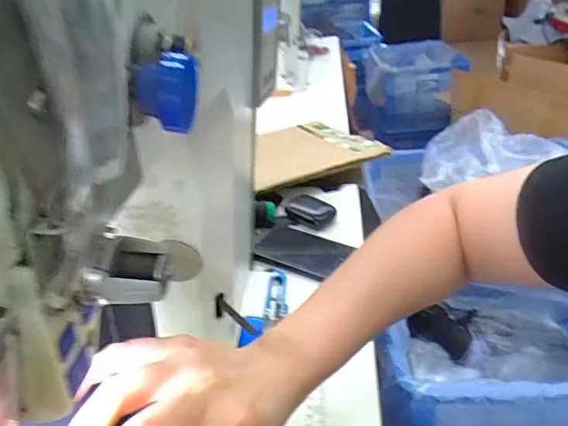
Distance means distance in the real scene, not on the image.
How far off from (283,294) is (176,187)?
0.836 ft

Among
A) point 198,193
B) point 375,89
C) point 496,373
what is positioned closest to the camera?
point 198,193

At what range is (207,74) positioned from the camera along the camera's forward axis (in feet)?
2.165

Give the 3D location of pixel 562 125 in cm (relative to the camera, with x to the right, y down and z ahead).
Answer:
(99.9, -31.5, 159.7)

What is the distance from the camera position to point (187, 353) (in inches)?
10.11

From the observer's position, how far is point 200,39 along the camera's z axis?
0.558 meters

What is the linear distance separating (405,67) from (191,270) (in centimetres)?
195.0

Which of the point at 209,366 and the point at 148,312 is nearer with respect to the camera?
the point at 209,366

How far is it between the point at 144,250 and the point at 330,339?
0.193 m

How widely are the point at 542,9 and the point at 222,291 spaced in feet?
7.495

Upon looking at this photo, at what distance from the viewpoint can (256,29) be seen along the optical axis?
1.629ft

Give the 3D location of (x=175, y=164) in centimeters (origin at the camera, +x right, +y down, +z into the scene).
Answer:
(-8.4, -3.8, 36.5)

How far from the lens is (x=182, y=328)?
1.532 feet

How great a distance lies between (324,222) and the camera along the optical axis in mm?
689

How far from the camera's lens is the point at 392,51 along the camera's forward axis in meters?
2.391

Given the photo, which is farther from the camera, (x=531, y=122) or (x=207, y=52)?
(x=531, y=122)

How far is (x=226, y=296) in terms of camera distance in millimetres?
477

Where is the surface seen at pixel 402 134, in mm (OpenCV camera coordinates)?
(554, -366, 2125)

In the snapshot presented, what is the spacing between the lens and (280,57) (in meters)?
1.377

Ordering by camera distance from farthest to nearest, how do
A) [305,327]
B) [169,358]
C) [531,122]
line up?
[531,122] → [305,327] → [169,358]

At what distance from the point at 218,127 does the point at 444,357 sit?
0.839 meters

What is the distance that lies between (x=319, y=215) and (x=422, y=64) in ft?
5.793

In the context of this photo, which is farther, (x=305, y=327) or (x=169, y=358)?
(x=305, y=327)
